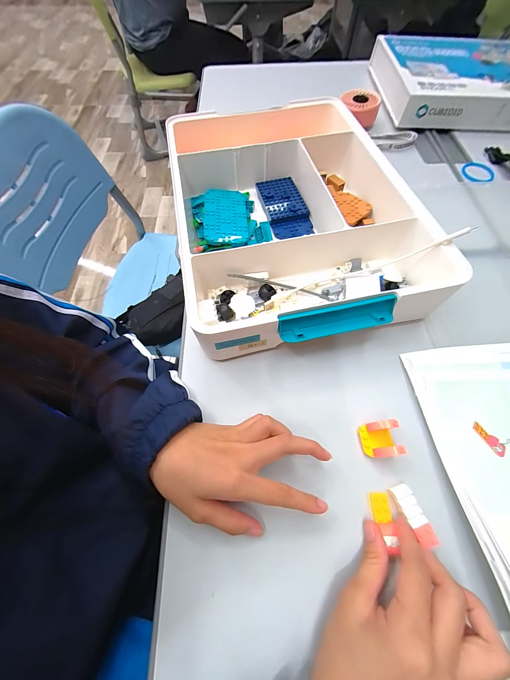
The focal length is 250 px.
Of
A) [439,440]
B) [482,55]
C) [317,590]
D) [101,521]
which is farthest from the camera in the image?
[482,55]

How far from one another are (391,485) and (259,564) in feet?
0.47

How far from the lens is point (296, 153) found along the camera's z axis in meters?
0.40

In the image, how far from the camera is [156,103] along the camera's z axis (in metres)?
1.82

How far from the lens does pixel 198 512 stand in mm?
207

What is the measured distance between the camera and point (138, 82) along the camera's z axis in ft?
4.17

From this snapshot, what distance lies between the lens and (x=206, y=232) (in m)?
0.36

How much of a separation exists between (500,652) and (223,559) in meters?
0.20

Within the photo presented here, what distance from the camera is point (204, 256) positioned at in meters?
0.29

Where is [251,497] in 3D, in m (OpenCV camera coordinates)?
(-0.003, 0.129, 0.204)

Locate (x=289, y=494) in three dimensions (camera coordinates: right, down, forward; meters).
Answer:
(0.029, 0.130, 0.208)

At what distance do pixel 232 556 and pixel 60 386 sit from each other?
9.76 inches

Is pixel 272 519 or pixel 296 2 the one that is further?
pixel 296 2

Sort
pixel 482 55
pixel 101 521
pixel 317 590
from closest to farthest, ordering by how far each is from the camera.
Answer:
pixel 317 590
pixel 101 521
pixel 482 55

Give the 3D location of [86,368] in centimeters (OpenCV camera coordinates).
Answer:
(-21.2, 3.5, 31.4)

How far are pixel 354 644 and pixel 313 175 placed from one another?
0.56 meters

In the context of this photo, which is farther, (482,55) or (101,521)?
(482,55)

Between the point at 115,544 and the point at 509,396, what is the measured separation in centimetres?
42.7

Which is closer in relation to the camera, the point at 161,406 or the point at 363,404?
the point at 161,406

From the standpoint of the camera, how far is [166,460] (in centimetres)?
21.3

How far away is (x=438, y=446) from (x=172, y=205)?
1489mm

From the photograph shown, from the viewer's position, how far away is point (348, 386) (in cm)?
28.8

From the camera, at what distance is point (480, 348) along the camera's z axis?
0.973 ft
